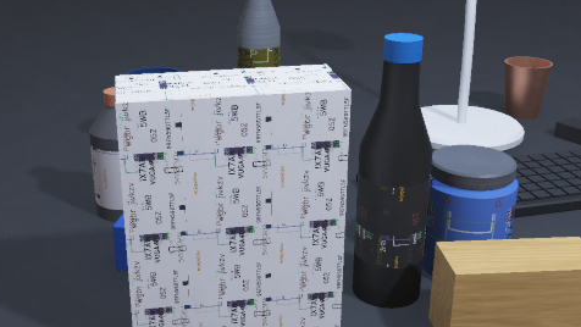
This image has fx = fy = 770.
Which sits in front relative to the camera, the spot at 242,237 or the spot at 277,53?
I'd say the spot at 242,237.
Quick one: depth of the box at 233,209 in centimetres?
I'd estimate 55.8 cm.
Distance from the box at 233,209 to the bottle at 393,183 in centimetres?
~14.4 cm
What distance is the block at 516,294 from the camera at in centimetres?
Approximately 60.1 cm.
Give me the direct distance from the spot at 568,325 to the block at 516,294. Answer in centimetres.
5.4 cm or so.
Please compute the straight-line distance between the spot at 278,297 and the spot at 483,170. Answer in centimetres.
My estimate is 21.7 cm.
